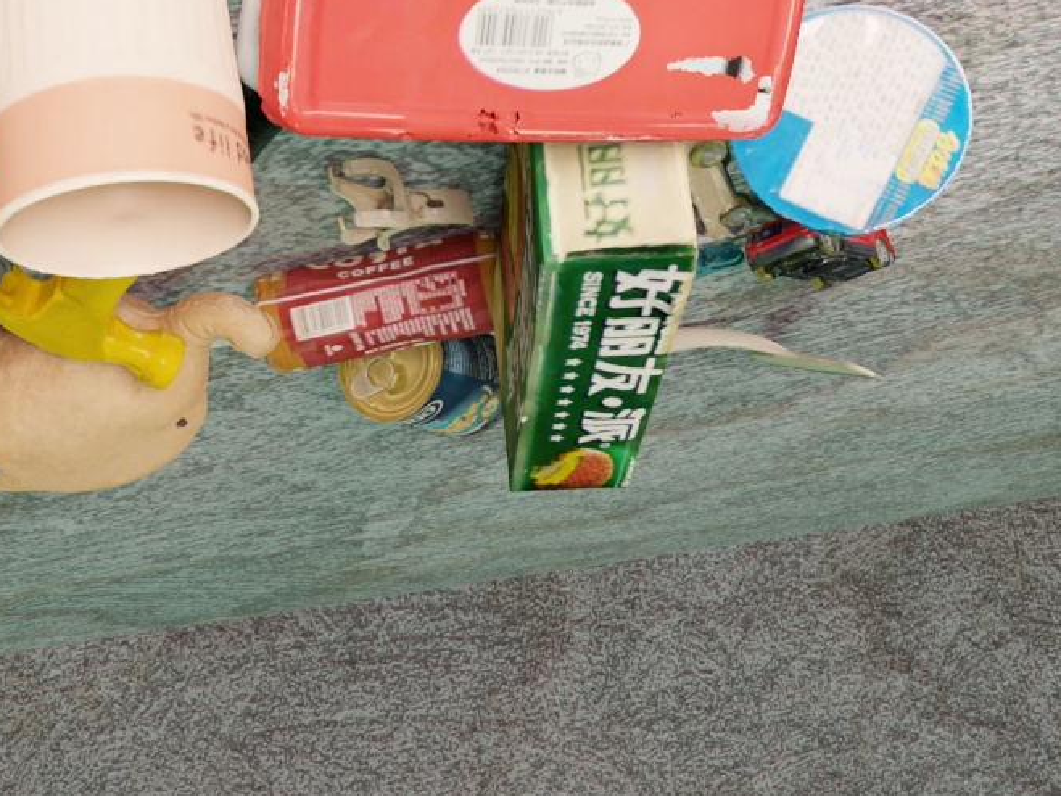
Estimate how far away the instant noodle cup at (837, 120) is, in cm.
66.8
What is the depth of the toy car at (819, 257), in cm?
87.3
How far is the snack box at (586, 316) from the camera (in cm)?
67.2
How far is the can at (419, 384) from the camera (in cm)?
96.8
